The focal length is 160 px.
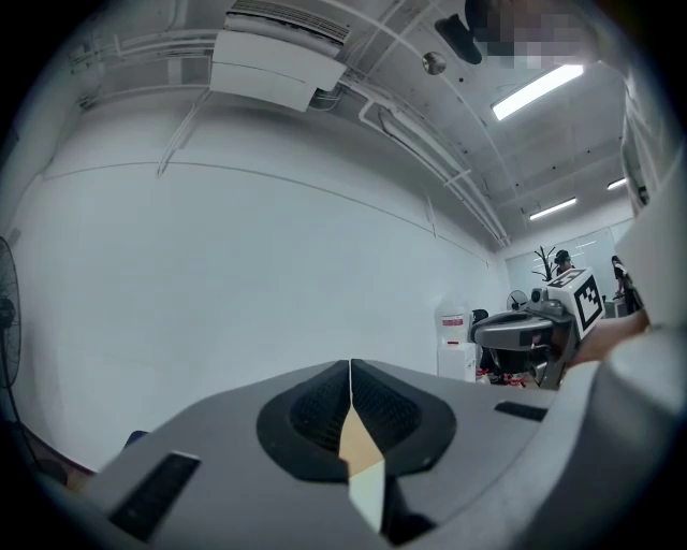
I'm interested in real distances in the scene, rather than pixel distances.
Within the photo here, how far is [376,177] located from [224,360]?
1934 millimetres

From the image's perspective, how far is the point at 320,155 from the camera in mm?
1214

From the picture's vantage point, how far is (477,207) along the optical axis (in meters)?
2.15

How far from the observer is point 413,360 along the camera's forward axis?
122.0 cm

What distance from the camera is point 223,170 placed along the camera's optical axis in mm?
774

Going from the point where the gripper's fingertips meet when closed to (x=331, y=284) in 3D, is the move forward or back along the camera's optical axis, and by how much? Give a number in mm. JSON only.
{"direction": "forward", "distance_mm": 887}

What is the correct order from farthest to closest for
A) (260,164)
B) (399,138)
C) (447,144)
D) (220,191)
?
1. (447,144)
2. (399,138)
3. (260,164)
4. (220,191)

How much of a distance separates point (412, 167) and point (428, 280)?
1.86 meters

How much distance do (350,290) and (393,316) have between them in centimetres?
42.2

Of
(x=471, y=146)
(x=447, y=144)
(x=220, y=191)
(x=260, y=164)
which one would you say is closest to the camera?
(x=220, y=191)

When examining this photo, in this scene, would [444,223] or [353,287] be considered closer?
[353,287]

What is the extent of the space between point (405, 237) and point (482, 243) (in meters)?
3.34

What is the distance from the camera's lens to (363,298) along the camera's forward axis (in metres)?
1.09

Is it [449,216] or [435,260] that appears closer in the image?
[435,260]

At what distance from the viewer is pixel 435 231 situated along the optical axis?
6.259 feet

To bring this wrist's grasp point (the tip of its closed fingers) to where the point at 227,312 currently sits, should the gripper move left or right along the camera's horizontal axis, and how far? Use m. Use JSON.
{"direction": "left", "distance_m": 0.586}

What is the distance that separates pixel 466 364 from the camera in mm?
1161

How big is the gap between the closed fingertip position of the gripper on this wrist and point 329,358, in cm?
88.2

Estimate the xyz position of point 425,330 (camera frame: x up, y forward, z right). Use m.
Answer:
(-0.495, 1.375, 0.736)

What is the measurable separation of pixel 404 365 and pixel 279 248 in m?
1.24

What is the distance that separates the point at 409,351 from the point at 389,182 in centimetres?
174.6

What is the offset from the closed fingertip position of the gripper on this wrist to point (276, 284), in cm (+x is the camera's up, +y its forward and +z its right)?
(1.5, 72.0, -38.5)

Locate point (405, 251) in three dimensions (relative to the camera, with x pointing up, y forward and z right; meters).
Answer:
(0.238, 1.462, 0.554)

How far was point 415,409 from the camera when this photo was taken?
5.6 cm

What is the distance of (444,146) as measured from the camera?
150.7cm

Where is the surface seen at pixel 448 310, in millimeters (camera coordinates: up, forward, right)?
(-327, 1393, 980)

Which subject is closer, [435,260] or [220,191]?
[220,191]
